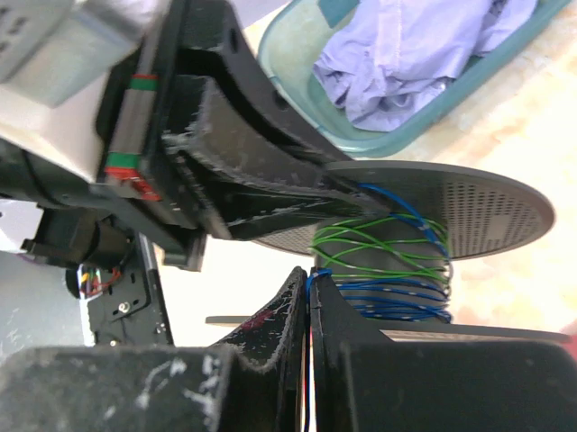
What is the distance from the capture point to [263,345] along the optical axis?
0.250 ft

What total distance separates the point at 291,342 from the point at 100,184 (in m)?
0.07

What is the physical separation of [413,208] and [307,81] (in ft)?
1.32

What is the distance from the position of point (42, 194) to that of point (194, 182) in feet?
0.19

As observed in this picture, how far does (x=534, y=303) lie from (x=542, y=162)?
15.3 cm

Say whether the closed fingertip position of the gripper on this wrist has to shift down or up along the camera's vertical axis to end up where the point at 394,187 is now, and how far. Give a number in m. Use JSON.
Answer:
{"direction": "up", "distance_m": 0.034}

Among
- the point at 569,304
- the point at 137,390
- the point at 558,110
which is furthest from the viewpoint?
the point at 558,110

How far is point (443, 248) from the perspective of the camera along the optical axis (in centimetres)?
20.9

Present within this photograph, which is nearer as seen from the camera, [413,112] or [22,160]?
[22,160]

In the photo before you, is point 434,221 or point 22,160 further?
point 434,221

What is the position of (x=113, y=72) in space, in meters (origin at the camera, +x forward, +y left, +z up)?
(0.106, 0.046, 0.038)

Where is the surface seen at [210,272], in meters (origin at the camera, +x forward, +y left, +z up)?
(0.527, 0.102, -0.075)

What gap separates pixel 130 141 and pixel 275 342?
63 millimetres

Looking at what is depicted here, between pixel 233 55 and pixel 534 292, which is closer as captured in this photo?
pixel 233 55

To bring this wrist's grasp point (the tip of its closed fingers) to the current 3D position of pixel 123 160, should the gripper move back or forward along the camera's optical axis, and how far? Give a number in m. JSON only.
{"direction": "back", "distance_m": 0.048}

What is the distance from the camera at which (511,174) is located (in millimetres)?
410

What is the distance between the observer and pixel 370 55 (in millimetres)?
450

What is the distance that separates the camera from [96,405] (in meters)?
0.03

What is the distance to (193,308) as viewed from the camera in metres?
0.52

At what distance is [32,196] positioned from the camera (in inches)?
5.72

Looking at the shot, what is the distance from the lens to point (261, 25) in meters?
0.62

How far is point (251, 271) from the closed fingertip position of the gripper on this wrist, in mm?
362

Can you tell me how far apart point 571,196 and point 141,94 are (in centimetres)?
43.1

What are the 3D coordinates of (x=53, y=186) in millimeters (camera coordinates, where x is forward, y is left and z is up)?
(141, 81, 10)

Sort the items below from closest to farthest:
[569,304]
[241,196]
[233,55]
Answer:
[233,55]
[241,196]
[569,304]

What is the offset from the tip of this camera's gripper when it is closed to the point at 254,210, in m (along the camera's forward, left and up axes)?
(0.022, 0.023, 0.024)

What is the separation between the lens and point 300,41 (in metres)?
0.52
